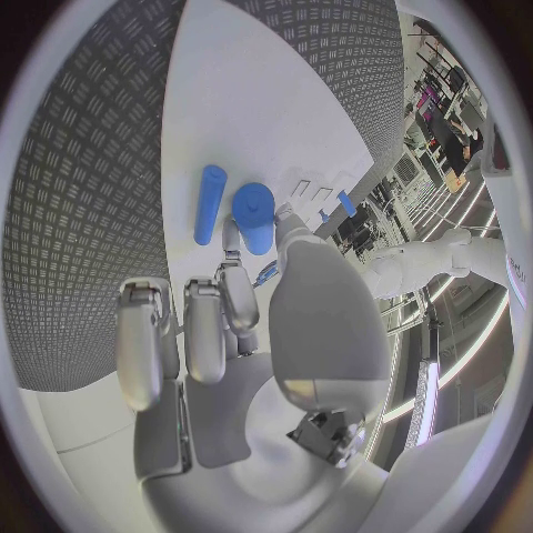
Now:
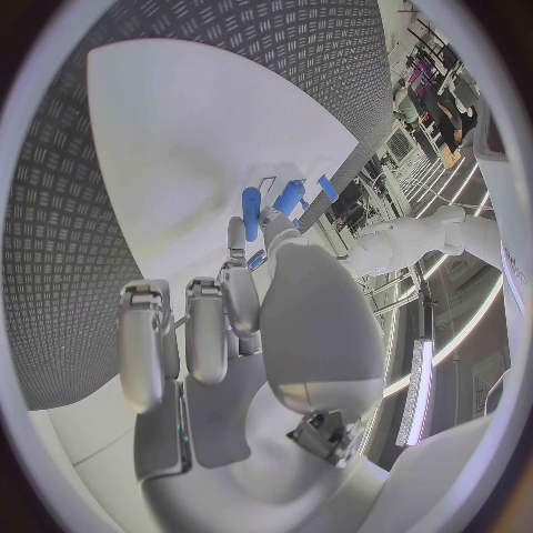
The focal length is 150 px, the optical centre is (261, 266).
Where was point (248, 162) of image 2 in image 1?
[287, 161]
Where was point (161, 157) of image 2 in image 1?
[217, 126]
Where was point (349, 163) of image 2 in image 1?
[365, 181]
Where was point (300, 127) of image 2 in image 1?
[333, 137]
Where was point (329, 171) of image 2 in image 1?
[348, 186]
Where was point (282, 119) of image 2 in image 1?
[321, 125]
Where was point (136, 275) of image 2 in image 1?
[155, 261]
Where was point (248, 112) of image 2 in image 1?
[297, 110]
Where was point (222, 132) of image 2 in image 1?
[274, 123]
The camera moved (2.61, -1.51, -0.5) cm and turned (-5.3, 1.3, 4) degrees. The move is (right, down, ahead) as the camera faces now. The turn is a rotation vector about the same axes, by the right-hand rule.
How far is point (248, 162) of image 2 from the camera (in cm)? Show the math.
Match in image 1: (287, 161)
Lens distortion: too large to triangulate
Estimated depth: about 11.5 cm
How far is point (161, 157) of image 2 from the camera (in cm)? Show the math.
Match in image 1: (217, 126)
Lens distortion: too large to triangulate
Estimated depth: about 6.3 cm
